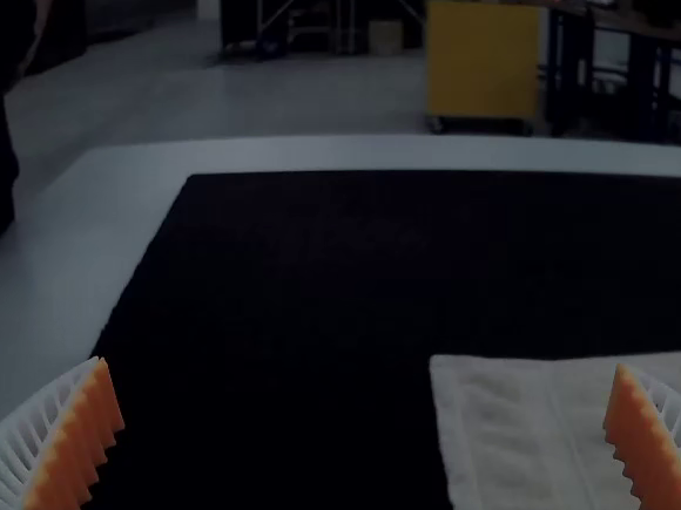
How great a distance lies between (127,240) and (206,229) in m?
0.092

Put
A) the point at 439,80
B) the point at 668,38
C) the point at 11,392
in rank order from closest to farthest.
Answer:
the point at 11,392 → the point at 668,38 → the point at 439,80

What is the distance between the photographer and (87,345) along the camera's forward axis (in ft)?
1.645

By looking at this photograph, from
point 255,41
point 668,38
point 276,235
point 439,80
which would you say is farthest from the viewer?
point 255,41

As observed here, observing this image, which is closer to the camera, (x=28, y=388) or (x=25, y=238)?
(x=28, y=388)

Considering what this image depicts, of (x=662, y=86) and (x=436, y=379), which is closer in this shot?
(x=436, y=379)

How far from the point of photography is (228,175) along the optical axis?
2.913ft

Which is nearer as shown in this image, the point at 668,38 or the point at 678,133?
the point at 668,38

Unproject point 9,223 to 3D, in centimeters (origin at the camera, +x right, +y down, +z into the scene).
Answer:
(-44.0, -4.5, 75.0)

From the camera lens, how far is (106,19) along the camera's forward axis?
6.708m

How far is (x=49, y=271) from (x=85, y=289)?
0.073m

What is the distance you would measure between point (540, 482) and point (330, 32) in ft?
19.395

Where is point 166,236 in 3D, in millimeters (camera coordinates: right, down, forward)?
(-195, -22, 700)

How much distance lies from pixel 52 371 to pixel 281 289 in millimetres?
226

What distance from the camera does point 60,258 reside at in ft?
2.153

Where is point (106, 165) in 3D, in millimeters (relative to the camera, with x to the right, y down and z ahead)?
(-376, -144, 966)

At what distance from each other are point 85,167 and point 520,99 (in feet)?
9.279

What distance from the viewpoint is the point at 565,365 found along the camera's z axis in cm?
46.9

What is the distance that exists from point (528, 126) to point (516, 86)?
0.259m

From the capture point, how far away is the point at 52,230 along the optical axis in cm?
73.1

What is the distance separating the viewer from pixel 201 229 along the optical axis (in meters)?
0.716

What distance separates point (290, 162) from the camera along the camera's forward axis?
3.073 ft

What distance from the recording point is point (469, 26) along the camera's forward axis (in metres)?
3.167
